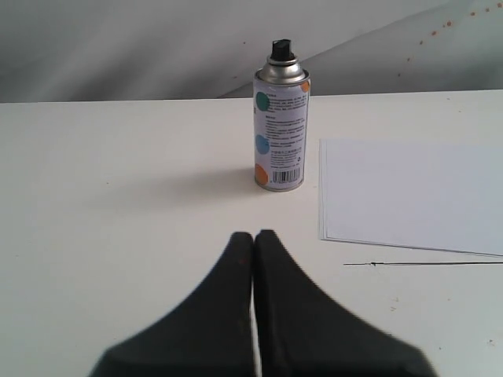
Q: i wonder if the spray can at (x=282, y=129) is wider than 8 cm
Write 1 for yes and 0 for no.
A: 0
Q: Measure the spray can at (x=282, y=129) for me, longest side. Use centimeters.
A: I make the spray can at (x=282, y=129) about 16.9 cm.
